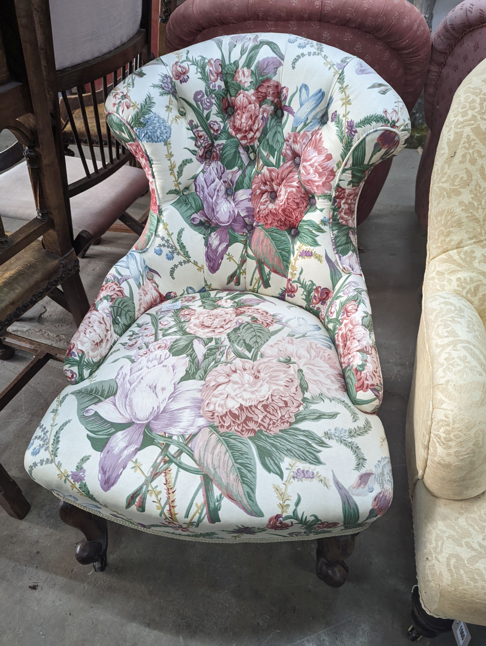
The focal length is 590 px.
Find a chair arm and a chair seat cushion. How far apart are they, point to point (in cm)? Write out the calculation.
Chair arm: pixel (355, 341), depth ≈ 101.6 cm
Chair seat cushion: pixel (216, 426), depth ≈ 95.1 cm
Offset across the image ≈ 27.0 cm
Depth offset = 101.6 − 95.1 = 6.5 cm
Distance = √(offset across the image² + depth offset²) = √(27.0² + 6.5²) = 27.8 cm
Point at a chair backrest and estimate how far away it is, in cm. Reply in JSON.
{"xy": [255, 163], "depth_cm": 118.7}
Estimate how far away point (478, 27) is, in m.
1.40
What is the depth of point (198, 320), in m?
1.14
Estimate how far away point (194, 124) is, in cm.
115.5
